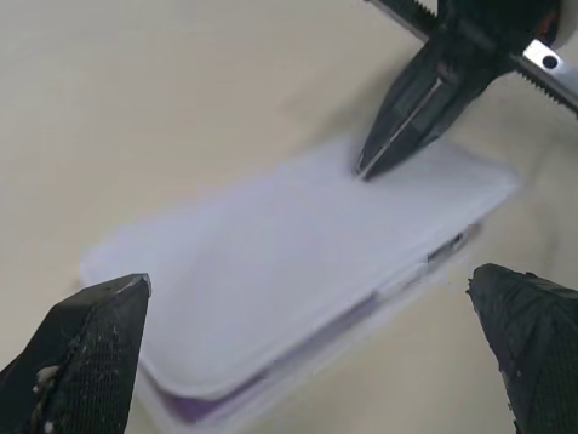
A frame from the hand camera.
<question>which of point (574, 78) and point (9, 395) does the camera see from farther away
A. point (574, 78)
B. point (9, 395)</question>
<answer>A. point (574, 78)</answer>
